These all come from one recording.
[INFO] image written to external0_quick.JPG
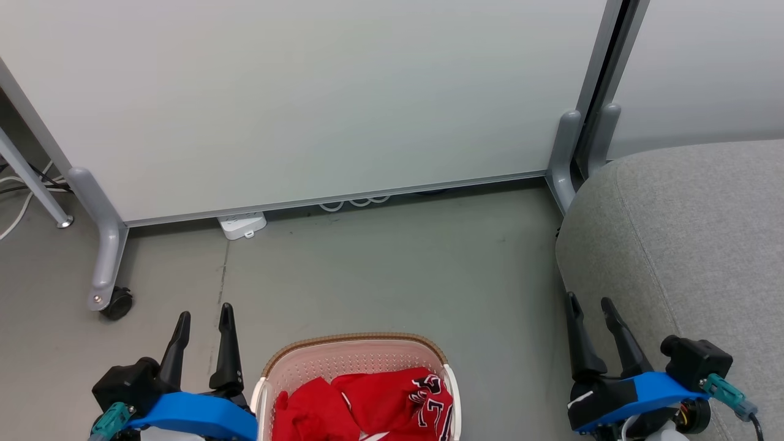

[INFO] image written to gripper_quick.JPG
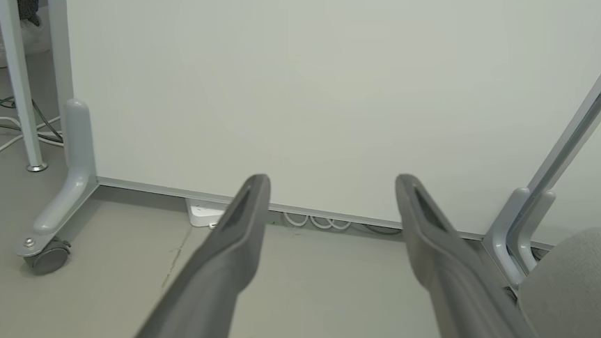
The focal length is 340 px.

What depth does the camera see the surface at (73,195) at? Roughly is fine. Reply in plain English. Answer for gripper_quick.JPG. In camera coordinates, the surface at (73,195) has a depth of 69 centimeters.
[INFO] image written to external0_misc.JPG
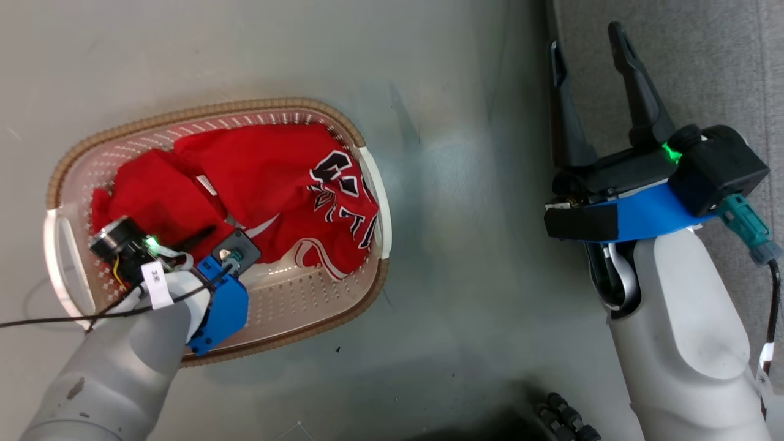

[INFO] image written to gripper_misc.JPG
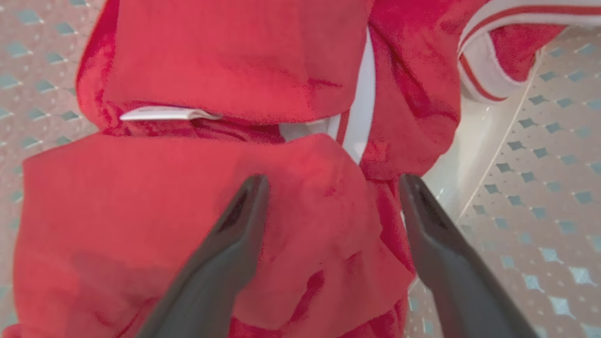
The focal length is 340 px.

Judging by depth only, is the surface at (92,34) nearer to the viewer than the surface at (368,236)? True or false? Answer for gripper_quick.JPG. True
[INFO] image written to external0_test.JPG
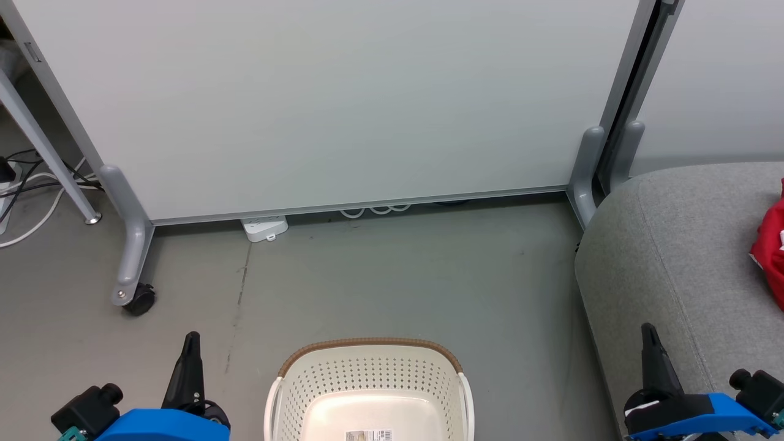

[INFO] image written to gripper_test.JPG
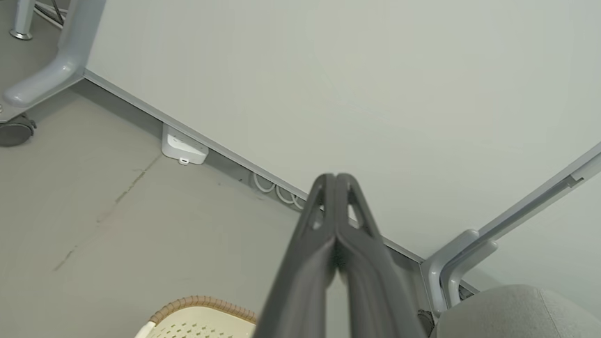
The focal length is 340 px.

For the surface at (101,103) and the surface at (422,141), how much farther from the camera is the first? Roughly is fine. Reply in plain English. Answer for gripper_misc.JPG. The range offset of the surface at (101,103) beyond the surface at (422,141) is 3 centimeters.
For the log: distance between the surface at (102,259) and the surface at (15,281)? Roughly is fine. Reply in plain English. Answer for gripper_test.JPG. The vector from the surface at (102,259) to the surface at (15,281) has a length of 10 centimeters.
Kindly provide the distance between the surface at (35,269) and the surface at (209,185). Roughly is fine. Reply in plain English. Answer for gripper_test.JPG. The distance of the surface at (35,269) from the surface at (209,185) is about 34 centimeters.
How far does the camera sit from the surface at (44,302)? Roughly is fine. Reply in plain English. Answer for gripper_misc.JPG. Seen from the camera, the surface at (44,302) lies at a depth of 13 centimeters.
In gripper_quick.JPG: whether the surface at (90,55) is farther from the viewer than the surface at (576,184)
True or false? False
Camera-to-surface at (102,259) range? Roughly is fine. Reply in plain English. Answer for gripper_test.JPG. The distance from the camera to the surface at (102,259) is 56 centimeters.
